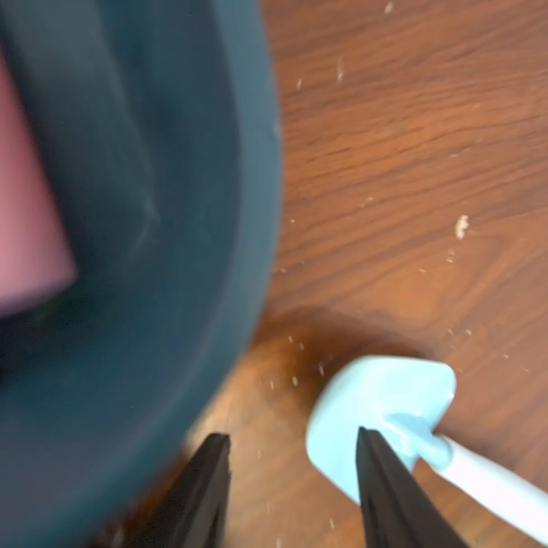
### what's the side-to-side gap from the fingers to the loose blue shovel at pixel <377, 407>
(in millimetres)
I'd say 37 mm to the right.

### Distance from the jaw tips to the loose blue shovel at pixel <377, 407> along the approach axis? (in millimetres)
About 26 mm.

